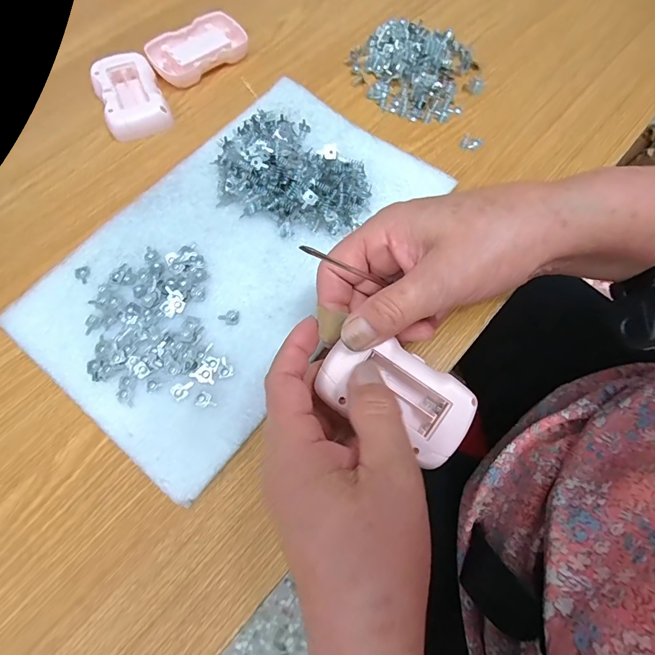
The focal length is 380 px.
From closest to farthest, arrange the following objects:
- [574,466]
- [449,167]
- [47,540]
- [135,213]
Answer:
[47,540] < [574,466] < [135,213] < [449,167]

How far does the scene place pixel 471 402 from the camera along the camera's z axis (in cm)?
20.9

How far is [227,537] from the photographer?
22.8cm

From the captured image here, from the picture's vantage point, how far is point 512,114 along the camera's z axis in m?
0.367

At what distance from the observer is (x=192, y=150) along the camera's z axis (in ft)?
1.082

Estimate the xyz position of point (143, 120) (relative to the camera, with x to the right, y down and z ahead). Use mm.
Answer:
(-155, -175, 323)

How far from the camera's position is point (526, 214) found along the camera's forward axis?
0.179 m

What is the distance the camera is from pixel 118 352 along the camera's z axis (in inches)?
9.99

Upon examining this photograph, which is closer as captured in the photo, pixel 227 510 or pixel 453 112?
pixel 227 510

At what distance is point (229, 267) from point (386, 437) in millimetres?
177

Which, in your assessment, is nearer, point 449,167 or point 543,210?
point 543,210

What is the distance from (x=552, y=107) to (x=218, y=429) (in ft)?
1.358

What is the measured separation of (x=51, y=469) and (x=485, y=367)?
0.424 meters

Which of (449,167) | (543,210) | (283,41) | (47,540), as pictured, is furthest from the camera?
(283,41)

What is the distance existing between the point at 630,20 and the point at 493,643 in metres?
0.625

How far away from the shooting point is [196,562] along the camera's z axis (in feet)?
0.734

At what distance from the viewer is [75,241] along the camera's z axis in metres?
0.297

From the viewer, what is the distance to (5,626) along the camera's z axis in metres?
0.211

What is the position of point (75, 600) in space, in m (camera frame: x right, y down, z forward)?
(-0.143, 0.155, 0.217)

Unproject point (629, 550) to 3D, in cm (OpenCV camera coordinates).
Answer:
(15.8, 11.7, 20.0)

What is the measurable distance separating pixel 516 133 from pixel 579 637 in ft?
1.230

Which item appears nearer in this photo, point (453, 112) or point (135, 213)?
point (135, 213)

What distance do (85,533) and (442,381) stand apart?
228mm
